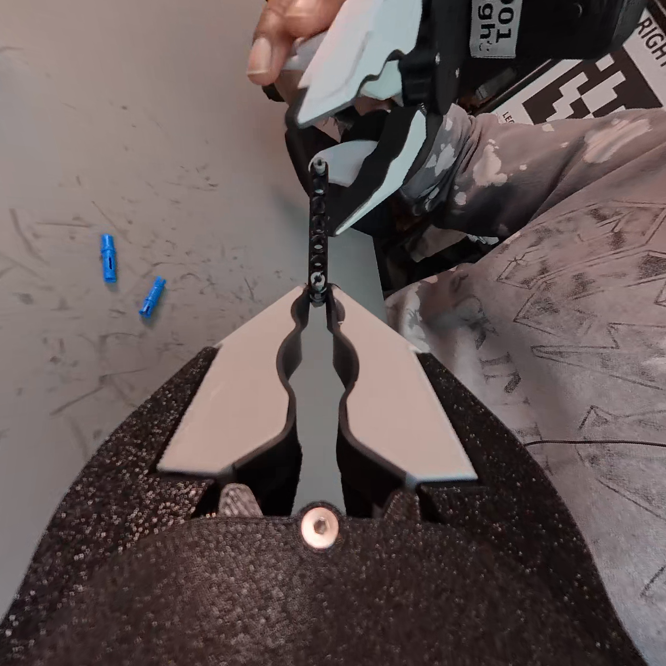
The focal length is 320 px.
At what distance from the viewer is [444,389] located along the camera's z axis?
85 mm

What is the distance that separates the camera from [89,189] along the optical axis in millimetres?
154

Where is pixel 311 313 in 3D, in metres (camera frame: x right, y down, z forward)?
(-0.018, -0.016, 0.250)

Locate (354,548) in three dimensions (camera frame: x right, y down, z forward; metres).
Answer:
(0.003, 0.033, 0.051)

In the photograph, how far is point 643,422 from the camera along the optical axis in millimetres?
206

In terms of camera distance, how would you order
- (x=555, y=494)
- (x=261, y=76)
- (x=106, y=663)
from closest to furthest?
(x=106, y=663) → (x=555, y=494) → (x=261, y=76)

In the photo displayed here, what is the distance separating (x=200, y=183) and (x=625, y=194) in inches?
13.37

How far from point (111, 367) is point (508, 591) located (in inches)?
5.83

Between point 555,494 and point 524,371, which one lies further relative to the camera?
point 524,371

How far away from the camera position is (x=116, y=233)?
0.513 feet

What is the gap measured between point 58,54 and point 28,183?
0.103 metres

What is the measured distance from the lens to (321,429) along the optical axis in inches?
8.28

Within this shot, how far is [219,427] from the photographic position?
0.072 meters

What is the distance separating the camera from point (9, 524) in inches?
3.78

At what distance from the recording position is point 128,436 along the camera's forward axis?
6.9 cm

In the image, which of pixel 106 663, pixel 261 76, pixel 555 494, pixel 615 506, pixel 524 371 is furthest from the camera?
pixel 524 371

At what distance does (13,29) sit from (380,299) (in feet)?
1.045

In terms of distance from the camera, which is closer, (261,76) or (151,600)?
(151,600)

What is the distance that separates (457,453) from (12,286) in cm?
16.3

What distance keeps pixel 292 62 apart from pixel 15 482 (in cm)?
20.6

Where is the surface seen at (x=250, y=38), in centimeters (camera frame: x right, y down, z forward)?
(-10.3, -36.6, 37.7)

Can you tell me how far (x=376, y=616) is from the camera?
4.5cm
